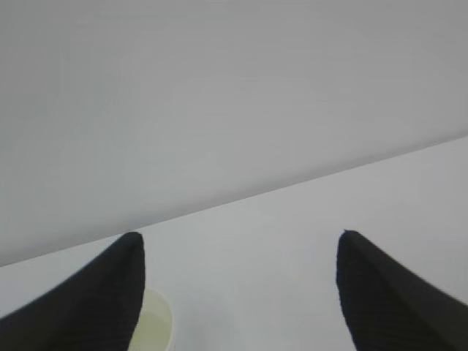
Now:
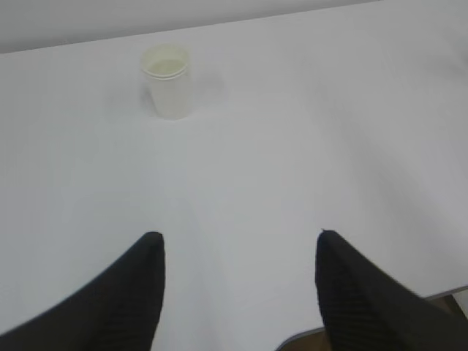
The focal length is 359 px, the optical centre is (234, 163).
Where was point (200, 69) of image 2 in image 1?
[186, 298]
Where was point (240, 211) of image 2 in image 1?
out of view
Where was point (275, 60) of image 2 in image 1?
[304, 262]
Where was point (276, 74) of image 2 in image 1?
[316, 292]
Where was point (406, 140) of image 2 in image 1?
out of view
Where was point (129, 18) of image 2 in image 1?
[71, 220]
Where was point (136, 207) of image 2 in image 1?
out of view
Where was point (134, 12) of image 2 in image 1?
[79, 211]
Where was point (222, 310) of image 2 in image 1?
out of view
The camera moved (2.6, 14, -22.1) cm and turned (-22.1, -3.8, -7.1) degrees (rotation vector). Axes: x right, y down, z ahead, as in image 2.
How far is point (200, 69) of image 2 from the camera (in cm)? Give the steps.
Match in image 1: (186, 298)
Lens distortion: small
With the camera's turn undone = (186, 298) rotated by (22.1, 3.8, 7.1) degrees = (206, 149)
Shift in y = 149 - 69 = 80 px
Pixels from centre = 149 - 163 = -14 px
Depth = (focal length * move down - pixels from centre * move ahead) / shift = (359 * 14 - (-14) * (-22.1)) / 80 = (5026 - 309.4) / 80 = 4716.6 / 80 = 59.0 cm
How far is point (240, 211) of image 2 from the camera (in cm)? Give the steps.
Match in image 1: out of view, so can't triangulate
Estimated depth ~ 42.0 cm
